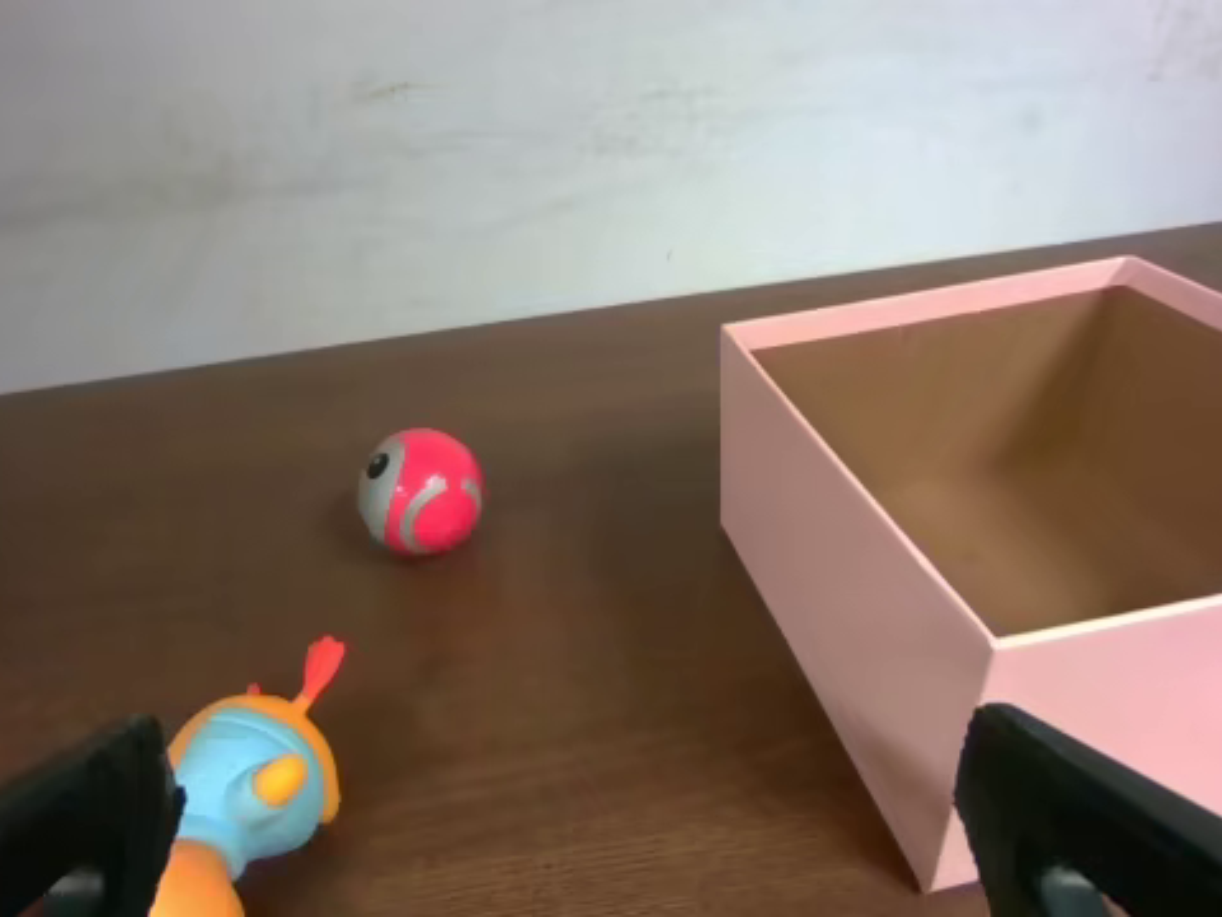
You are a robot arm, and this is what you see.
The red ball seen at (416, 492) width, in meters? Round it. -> About 0.06 m.
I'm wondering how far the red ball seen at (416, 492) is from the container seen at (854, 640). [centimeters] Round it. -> About 20 cm.
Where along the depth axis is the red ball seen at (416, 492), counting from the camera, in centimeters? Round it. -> About 38 cm.
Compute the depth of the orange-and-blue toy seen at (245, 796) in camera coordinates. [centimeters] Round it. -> About 24 cm.
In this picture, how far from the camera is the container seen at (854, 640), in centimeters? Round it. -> About 27 cm.
